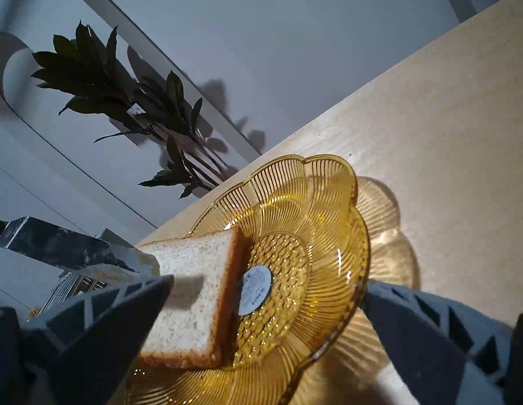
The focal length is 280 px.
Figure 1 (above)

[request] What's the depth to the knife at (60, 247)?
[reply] 18.7 cm
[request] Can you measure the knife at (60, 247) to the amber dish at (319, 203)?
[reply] 18.4 cm
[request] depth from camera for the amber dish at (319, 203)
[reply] 18.5 cm
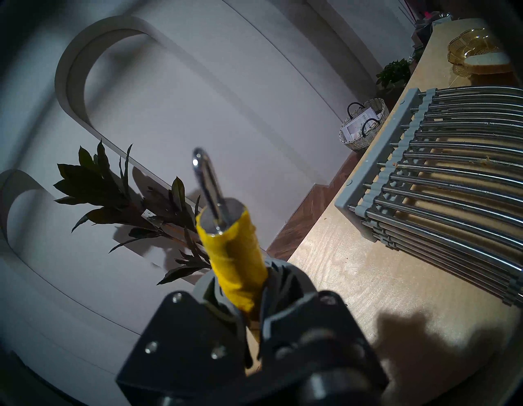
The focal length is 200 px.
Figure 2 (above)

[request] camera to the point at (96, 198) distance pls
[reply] 92.2 cm
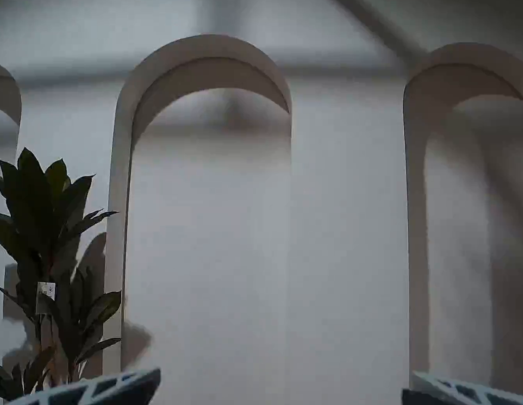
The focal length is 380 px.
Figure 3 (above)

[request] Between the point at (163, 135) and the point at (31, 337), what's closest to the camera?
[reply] The point at (31, 337)
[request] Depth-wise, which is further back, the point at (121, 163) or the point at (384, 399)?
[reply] The point at (121, 163)
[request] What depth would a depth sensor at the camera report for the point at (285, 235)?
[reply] 177.8 cm
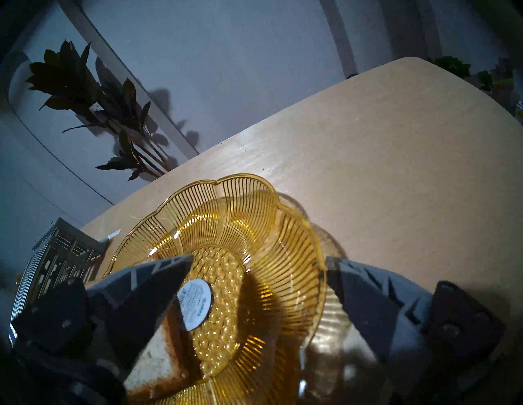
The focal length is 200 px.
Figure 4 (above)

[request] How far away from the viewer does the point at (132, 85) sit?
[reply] 109.1 cm
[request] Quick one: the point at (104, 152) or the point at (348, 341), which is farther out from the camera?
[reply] The point at (104, 152)
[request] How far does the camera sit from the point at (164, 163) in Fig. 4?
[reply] 152.1 cm
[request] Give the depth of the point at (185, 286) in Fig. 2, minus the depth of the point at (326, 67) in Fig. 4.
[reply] 46.9 cm
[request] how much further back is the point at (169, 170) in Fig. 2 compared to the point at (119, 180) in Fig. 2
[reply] 30.2 cm
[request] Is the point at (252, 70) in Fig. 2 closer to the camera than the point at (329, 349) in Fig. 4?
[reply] Nope
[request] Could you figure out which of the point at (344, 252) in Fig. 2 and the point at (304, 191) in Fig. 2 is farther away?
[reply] The point at (304, 191) in Fig. 2
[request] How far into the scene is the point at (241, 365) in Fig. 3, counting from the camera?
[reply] 164.5 cm
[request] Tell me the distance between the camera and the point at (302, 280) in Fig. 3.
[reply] 154.4 cm
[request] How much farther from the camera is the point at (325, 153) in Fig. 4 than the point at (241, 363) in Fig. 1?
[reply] 3.8 cm
